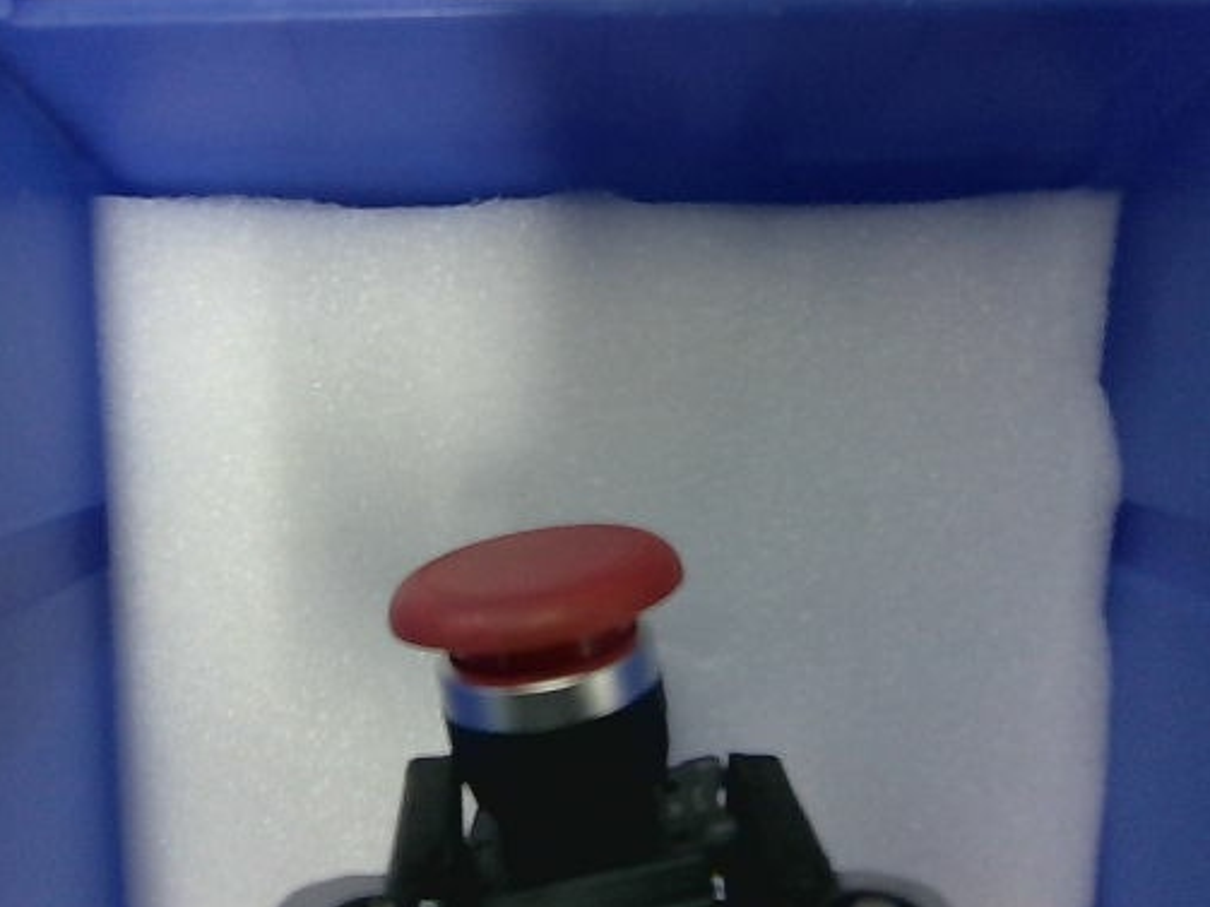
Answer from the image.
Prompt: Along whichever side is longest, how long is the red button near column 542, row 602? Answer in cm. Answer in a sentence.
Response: Lengthwise, the red button near column 542, row 602 comes in at around 4 cm.

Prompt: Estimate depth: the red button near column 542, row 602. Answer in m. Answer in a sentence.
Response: The distance from the camera to the red button near column 542, row 602 is 0.14 m.

